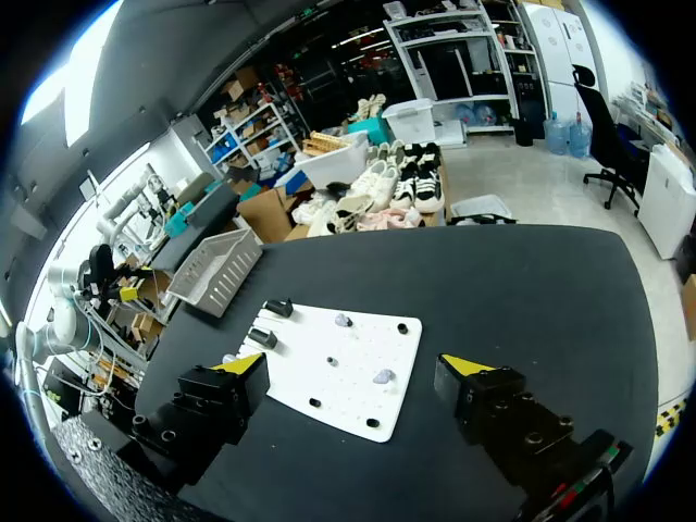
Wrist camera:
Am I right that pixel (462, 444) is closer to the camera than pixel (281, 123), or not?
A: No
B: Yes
B
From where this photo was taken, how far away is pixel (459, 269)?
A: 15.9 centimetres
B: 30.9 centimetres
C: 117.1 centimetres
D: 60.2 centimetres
B
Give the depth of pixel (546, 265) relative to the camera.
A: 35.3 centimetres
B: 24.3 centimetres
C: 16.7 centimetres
B
